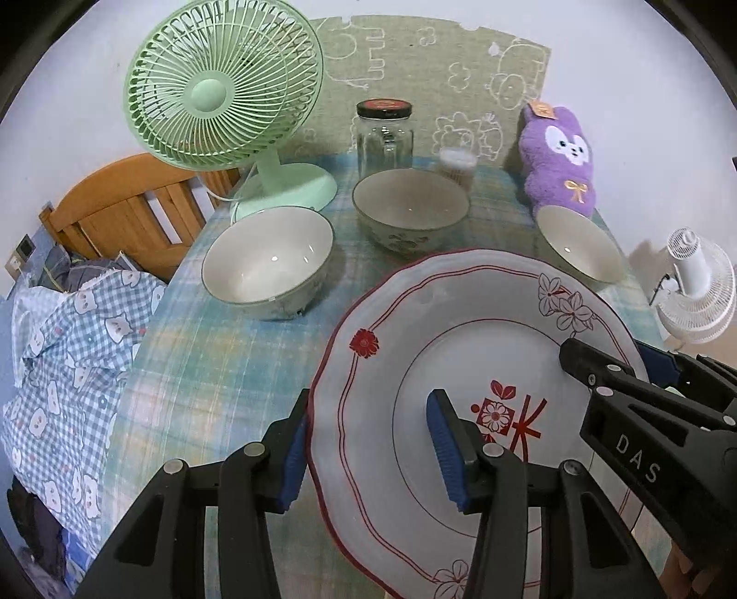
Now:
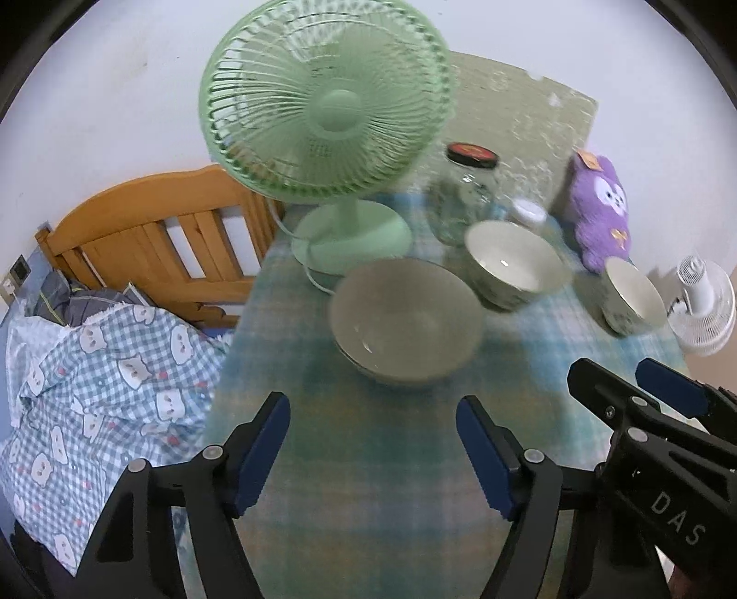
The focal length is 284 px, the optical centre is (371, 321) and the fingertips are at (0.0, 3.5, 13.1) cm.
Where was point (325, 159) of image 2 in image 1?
[208, 132]
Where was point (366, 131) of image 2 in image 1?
[233, 107]
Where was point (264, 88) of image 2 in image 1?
[160, 87]
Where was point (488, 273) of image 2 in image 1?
[365, 215]
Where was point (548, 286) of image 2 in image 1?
[442, 226]
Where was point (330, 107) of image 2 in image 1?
[198, 94]
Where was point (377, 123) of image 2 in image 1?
[241, 99]
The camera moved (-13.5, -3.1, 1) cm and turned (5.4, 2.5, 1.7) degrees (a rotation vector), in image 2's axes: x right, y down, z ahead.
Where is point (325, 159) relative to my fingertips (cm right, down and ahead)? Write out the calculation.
Match in image 1: (208, 132)
Lens distortion: too large to triangulate
Depth ≈ 19.7 cm
Right of the camera ≈ -3.7 cm
Down from the camera ≈ -13.0 cm
From the fingertips = (right, down, depth) − fingertips = (-3.7, -13.0, 19.7) − (0.0, 3.5, 13.1) = (-3.7, -16.5, 6.6) cm
Would closing now pinch that exact spot? no
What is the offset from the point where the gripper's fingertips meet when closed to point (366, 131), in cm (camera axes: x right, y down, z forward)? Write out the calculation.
Match in image 1: (233, 107)
Lens distortion: too large to triangulate
Depth ≈ 18.1 cm
Right of the camera ≈ -0.3 cm
Down from the camera ≈ -14.6 cm
From the fingertips = (right, down, depth) − fingertips = (-0.3, -14.6, 18.1) − (0.0, 3.5, 13.1) = (-0.3, -18.1, 5.0) cm
Would closing now pinch that exact spot? no
